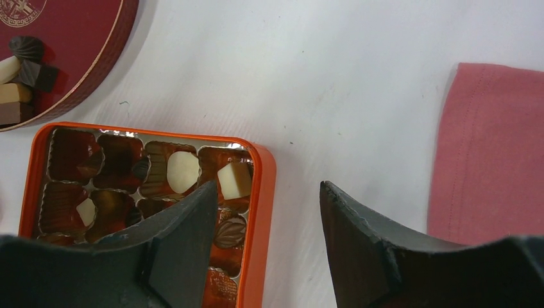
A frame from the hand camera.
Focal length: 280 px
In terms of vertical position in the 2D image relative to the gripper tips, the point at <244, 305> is further down.
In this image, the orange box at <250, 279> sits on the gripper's left.
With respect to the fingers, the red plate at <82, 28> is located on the left.
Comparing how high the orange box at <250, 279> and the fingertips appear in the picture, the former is lower.
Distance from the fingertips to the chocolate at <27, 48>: 295 millimeters.
